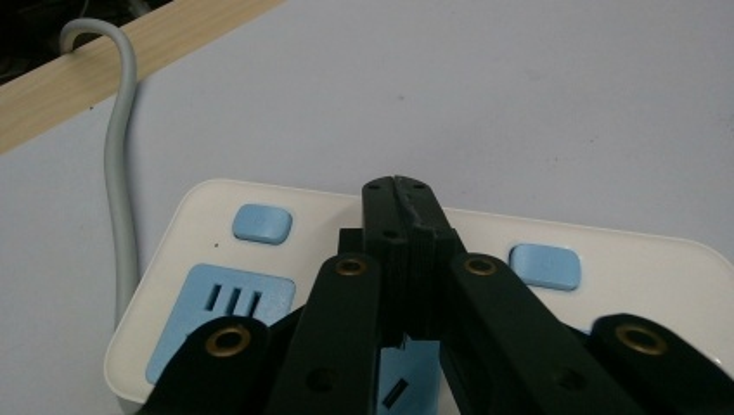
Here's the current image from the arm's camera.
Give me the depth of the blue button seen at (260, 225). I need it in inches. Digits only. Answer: 4.6
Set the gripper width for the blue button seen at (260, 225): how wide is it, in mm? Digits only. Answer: 11
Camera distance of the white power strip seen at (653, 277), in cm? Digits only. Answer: 10.1
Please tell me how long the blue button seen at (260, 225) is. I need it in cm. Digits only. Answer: 1.8
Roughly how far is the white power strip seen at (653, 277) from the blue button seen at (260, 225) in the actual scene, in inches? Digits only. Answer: 4.4
